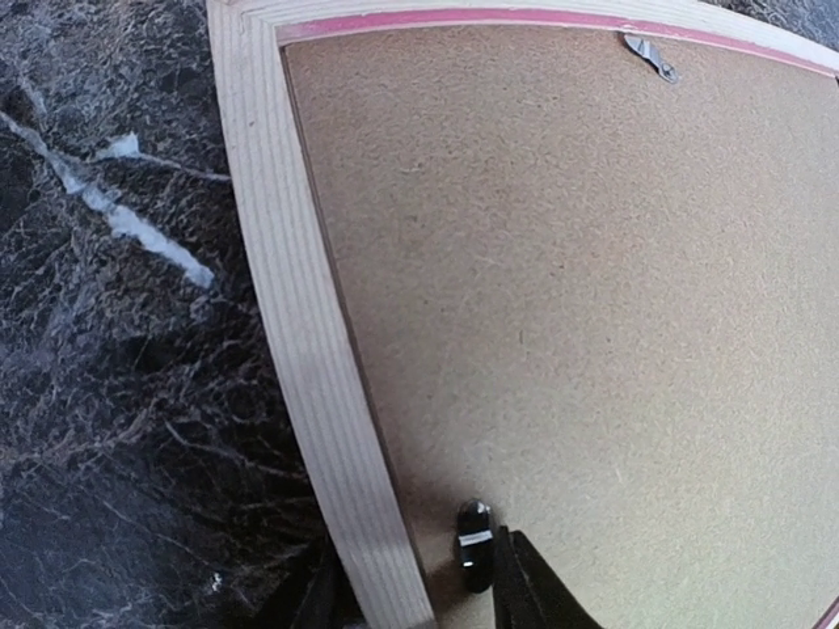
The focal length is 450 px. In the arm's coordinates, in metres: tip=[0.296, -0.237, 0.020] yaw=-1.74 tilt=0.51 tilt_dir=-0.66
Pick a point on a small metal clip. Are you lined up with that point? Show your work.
Small metal clip: at (639, 46)
Going straight down, the gripper lands at: (419, 554)
Error right in the picture ≈ 0.073 m
Error up in the picture ≈ 0.136 m
Picture right, in the arm's axes = (cos(yaw), sin(yaw)) = (cos(-1.74), sin(-1.74)) = (-0.168, -0.986)
Picture up, in the arm's axes = (-sin(yaw), cos(yaw)) = (0.986, -0.168)
Move = error right · picture right + error up · picture up = 0.073 · (-0.168, -0.986) + 0.136 · (0.986, -0.168) = (0.122, -0.095) m
Target = tip + move = (0.296, -0.237) + (0.122, -0.095) = (0.418, -0.332) m
Distance to move = √(0.122² + (-0.095)²) = 0.155 m
Lined up (within 0.02 m)? 0.155 ≥ 0.02, so no
